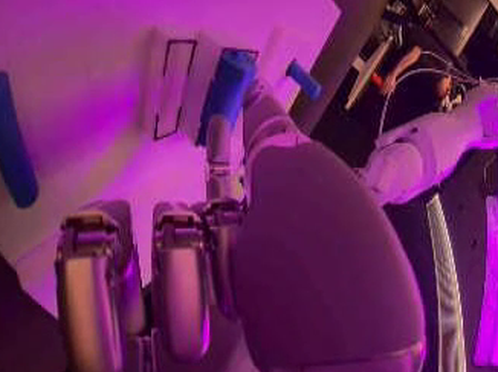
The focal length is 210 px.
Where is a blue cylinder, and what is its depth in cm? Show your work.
Location: (307, 84)
Edge pixels: (288, 65), (318, 95)
Apparent span = √((318 − 288)² + (95 − 65)²) = 42 px
Real span ≈ 4.6 cm
Distance = focal length × real span ÷ apparent span = 210 × 4.6 ÷ 42 = 23.0 cm
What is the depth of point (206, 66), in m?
0.116
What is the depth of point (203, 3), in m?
0.102
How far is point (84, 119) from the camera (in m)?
0.084
